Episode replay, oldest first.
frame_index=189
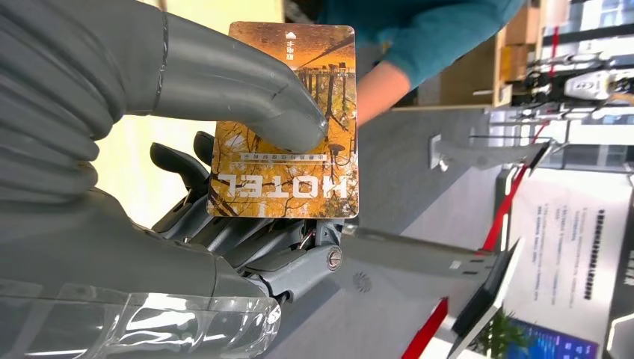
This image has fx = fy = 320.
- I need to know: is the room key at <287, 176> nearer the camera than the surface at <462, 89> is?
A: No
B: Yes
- B: Yes
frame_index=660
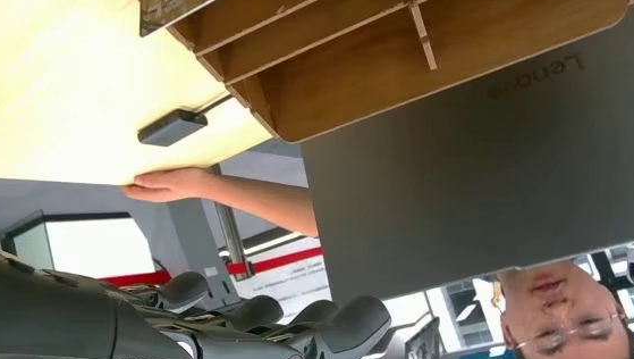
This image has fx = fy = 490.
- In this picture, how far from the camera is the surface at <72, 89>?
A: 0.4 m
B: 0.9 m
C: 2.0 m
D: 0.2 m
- A: 0.4 m
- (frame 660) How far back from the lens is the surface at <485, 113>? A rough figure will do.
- 0.4 m.
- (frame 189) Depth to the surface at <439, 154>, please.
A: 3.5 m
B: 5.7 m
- A: 3.5 m
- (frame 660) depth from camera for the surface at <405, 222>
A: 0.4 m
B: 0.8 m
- A: 0.4 m
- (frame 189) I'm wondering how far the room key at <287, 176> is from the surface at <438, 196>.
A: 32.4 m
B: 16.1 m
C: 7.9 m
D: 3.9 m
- D: 3.9 m
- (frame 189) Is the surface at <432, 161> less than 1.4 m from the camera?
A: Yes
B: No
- B: No
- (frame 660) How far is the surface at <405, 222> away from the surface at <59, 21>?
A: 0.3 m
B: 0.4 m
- A: 0.3 m
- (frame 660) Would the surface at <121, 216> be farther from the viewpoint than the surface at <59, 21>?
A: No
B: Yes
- B: Yes
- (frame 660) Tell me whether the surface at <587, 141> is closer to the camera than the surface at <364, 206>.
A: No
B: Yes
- B: Yes
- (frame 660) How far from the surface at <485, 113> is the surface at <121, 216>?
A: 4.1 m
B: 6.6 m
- A: 4.1 m
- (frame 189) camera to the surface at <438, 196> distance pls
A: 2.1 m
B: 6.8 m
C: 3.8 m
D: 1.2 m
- C: 3.8 m
